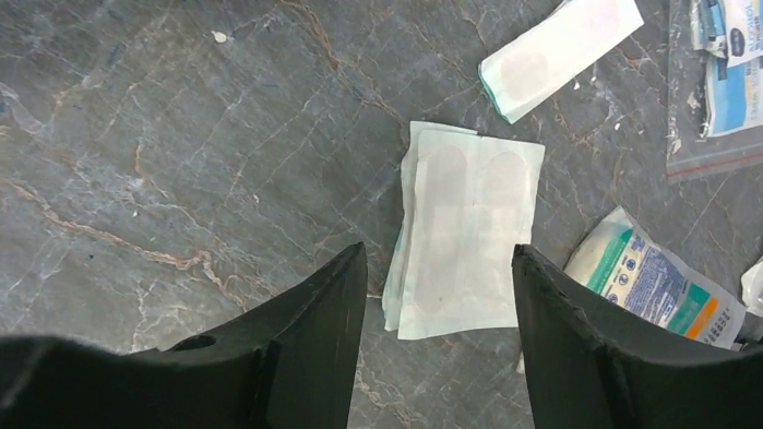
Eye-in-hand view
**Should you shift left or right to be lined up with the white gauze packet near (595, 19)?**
right

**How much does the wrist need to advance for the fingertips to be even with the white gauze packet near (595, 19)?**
around 11.7 centimeters

